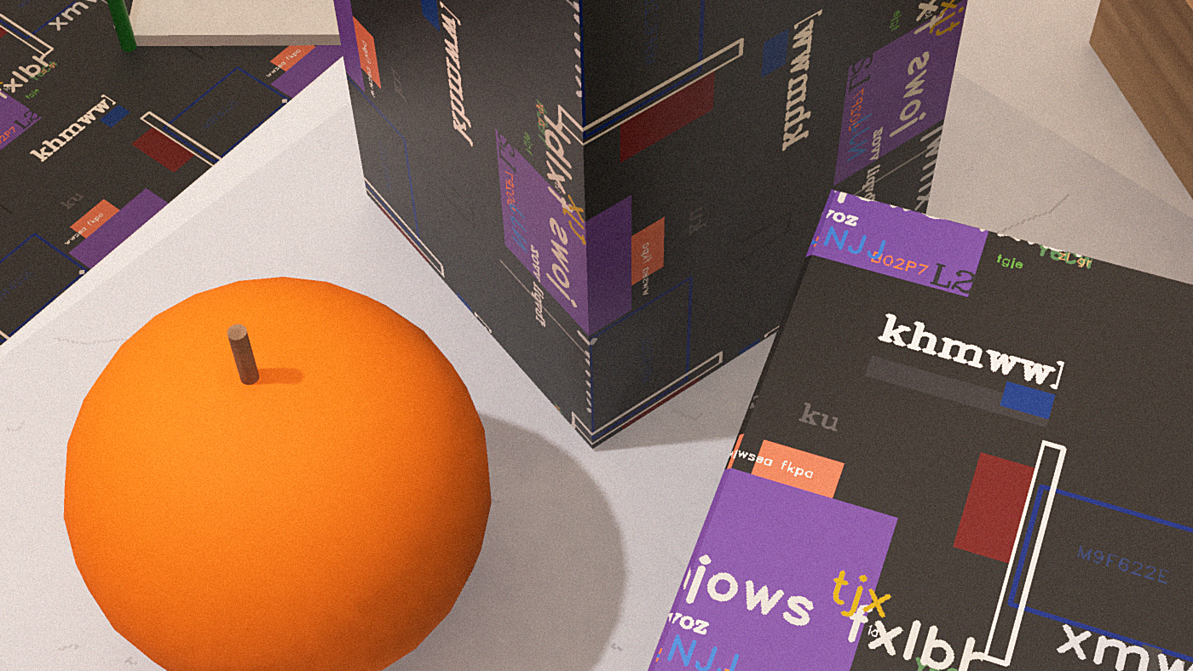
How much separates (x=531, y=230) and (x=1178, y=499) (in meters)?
0.102

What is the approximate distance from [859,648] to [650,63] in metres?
0.080

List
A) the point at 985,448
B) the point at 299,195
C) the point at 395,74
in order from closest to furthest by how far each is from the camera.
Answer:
the point at 985,448, the point at 395,74, the point at 299,195

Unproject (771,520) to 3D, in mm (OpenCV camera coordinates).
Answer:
(20, 22, 225)

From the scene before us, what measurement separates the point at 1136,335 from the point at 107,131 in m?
1.363

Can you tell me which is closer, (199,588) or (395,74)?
(199,588)

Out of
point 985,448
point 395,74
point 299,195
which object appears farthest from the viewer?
point 299,195

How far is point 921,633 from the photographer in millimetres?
216

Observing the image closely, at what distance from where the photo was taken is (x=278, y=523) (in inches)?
9.69

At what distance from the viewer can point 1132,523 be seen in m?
0.224

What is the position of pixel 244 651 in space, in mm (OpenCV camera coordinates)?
(-46, 41, 253)

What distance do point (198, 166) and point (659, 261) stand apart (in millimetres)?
1258

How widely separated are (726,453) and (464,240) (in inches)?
2.13

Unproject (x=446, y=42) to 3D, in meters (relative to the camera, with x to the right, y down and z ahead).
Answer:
(-0.021, -0.041, 0.271)

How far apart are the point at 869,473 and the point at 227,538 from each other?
0.269 feet

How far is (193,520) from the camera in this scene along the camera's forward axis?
24.7 cm

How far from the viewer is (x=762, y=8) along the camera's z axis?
0.834 feet

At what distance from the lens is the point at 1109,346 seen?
9.41 inches

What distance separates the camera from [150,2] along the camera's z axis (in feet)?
5.185

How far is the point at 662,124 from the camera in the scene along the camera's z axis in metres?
0.258

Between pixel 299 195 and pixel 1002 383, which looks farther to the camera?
pixel 299 195

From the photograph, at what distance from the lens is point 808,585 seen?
0.220m

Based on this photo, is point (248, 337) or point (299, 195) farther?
point (299, 195)
